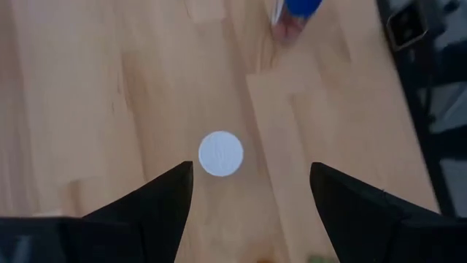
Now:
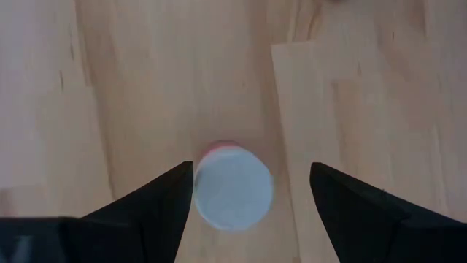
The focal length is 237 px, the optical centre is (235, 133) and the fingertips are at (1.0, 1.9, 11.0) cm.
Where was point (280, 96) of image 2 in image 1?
[255, 108]
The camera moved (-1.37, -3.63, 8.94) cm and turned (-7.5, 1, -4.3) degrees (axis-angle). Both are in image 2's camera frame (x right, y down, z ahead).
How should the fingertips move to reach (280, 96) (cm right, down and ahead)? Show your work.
Same point in image 1: (255, 108)
Lens distortion: small
Corrected for the turn = (255, 108) rotated by (7.5, -1, 4.3) degrees = (254, 78)
Parallax in x = 254 - 280 = -26 px
Pixels from centre = 254 - 235 = 19 px
Depth = (focal length * move right - pixels from centre * move ahead) / parallax = (237 * (-1.37) - 19 * 8.94) / (-26) = (-324.69 - 169.86) / (-26) = -494.55 / (-26) = 19.0 cm
Right of the camera = (x - centre x) * depth / focal length = (280 - 235) * 19.0 / 237 = 3.6 cm
Down from the camera = (y - centre y) * depth / focal length = (96 - 133) * 19.0 / 237 = -3.0 cm
From the fingertips = (right, down, depth) - fingertips = (3.6, -3.0, 19.0) - (1.0, 1.9, 11.0) = (2.6, -4.9, 8.0) cm
Would closing now pinch that exact spot? no
